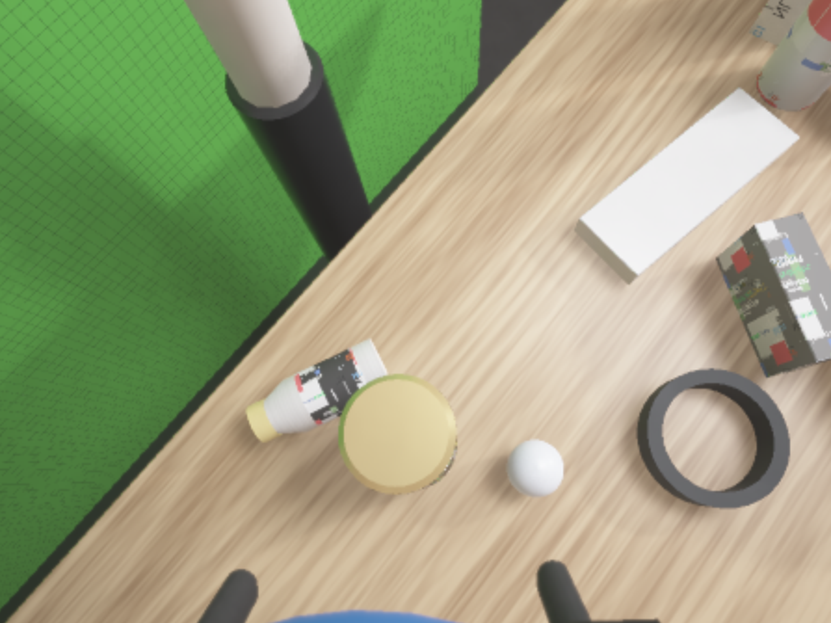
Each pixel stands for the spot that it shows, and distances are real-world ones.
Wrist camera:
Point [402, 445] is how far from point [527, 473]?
Around 11.5 cm.

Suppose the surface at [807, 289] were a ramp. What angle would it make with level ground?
Around 0 deg.

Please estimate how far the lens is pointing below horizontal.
Around 72 deg.

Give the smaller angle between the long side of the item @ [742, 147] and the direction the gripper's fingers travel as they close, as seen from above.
Around 38 deg.

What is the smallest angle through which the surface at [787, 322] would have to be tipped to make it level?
Around 89 deg.

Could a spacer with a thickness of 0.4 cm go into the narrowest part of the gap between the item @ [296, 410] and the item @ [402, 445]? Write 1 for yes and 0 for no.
1

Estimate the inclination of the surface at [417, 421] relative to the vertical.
Around 90 deg.

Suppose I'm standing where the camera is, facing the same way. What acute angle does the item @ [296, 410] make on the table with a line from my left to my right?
Around 25 deg.

